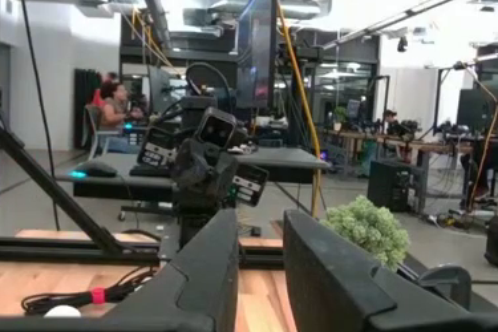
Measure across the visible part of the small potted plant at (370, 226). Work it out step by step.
Physical size ~ 11.7 cm
Endpoints: (340, 206), (405, 250)
Apparent size = sqrt((405 - 340)**2 + (250 - 206)**2) = 78 px
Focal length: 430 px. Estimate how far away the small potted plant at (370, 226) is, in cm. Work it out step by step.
Depth = focal length * physical size / apparent size = 430 * 11.7 / 78 = 64.5 cm
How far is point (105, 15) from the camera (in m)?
5.50
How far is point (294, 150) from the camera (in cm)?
148.5
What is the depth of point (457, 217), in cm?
411.2
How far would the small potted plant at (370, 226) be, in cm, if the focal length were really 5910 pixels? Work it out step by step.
Depth = focal length * physical size / apparent size = 5910 * 11.7 / 78 = 886.5 cm
